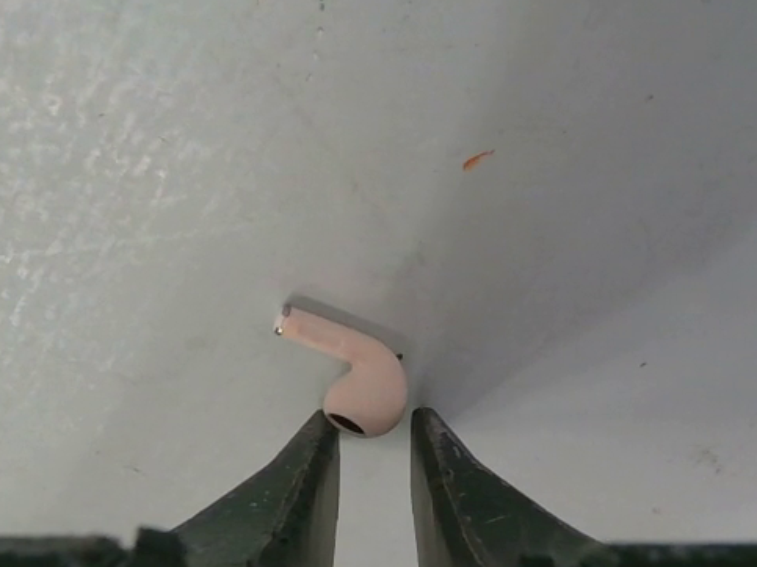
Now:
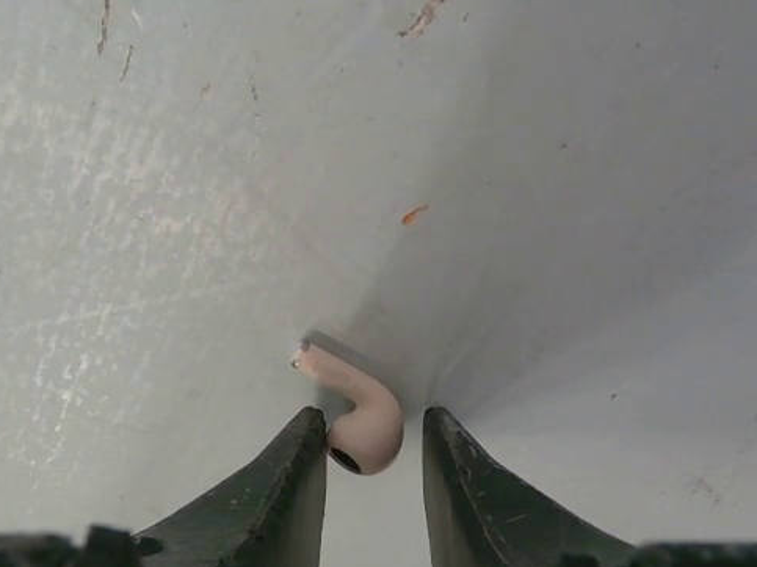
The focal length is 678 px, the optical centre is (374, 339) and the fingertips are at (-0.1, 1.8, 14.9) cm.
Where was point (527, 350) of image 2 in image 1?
[560, 315]
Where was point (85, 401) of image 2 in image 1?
[69, 345]
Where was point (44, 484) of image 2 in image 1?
[9, 435]
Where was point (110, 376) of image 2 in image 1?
[102, 319]
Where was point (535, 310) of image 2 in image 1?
[577, 274]
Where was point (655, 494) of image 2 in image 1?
[661, 463]
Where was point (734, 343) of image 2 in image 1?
out of view
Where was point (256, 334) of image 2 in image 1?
[278, 280]
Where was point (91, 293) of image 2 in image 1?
[92, 223]
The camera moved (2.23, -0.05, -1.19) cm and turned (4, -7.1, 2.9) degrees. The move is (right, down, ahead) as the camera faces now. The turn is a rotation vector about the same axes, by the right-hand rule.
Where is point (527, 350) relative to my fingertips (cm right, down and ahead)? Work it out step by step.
In image 1: (560, 315)
Lens distortion: small
With the camera's turn undone = (560, 315) rotated by (-4, 7.1, -2.9) degrees = (654, 350)
Shift in x = 654 - 527 = 127 px
Pixels from centre = 654 - 374 = 280 px
Depth = (focal length * move right - pixels from centre * move ahead) / shift = (678 * 2.23 - 280 * (-1.19)) / 127 = (1511.94 - (-333.2)) / 127 = 1845.14 / 127 = 14.5 cm
Right of the camera = (x - centre x) * depth / focal length = (527 - 374) * 14.5 / 678 = 3.3 cm
Down from the camera = (y - centre y) * depth / focal length = (350 - 339) * 14.5 / 678 = 0.2 cm
From the fingertips = (right, down, depth) - fingertips = (3.3, 0.2, 14.5) - (-0.1, 1.8, 14.9) = (3.4, -1.6, -0.4) cm
Would closing now pinch that exact spot? maybe
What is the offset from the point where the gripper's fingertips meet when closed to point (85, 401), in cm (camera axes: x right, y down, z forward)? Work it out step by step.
In image 1: (69, 345)
Lens distortion: small
With the camera's turn undone = (69, 345) rotated by (-4, 7.1, -2.9) degrees = (166, 404)
Shift in x = 166 - 85 = 81 px
Pixels from centre = 166 - 374 = -208 px
Depth = (focal length * move right - pixels from centre * move ahead) / shift = (678 * 2.23 - (-208) * (-1.19)) / 81 = (1511.94 - 247.52) / 81 = 1264.42 / 81 = 15.6 cm
Right of the camera = (x - centre x) * depth / focal length = (85 - 374) * 15.6 / 678 = -6.6 cm
Down from the camera = (y - centre y) * depth / focal length = (401 - 339) * 15.6 / 678 = 1.4 cm
From the fingertips = (right, down, depth) - fingertips = (-6.6, 1.4, 15.6) - (-0.1, 1.8, 14.9) = (-6.5, -0.4, 0.7) cm
Would closing now pinch that exact spot? no
